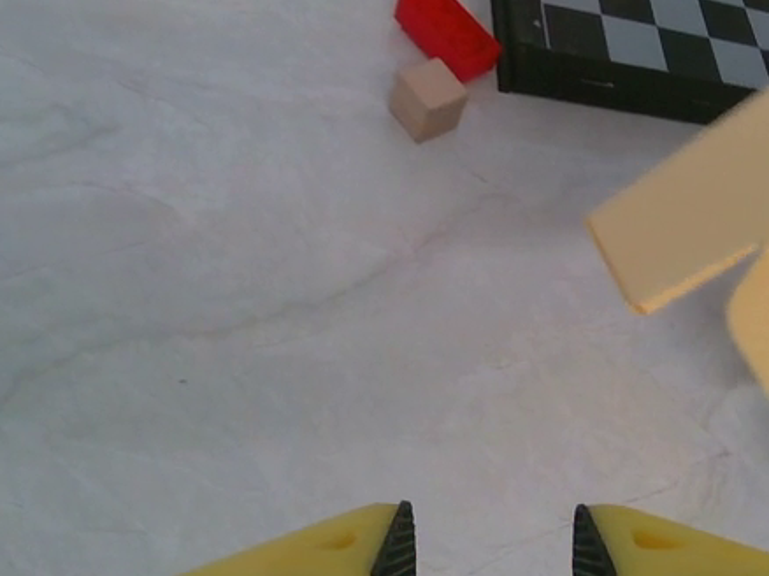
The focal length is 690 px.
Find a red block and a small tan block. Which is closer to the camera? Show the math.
Red block: at (450, 36), depth: about 41.3 cm
Small tan block: at (431, 97), depth: about 37.4 cm
Depths: 37.4 < 41.3
Answer: small tan block
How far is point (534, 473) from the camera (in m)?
0.32
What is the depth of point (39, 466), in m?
0.27
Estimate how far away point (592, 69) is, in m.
0.42
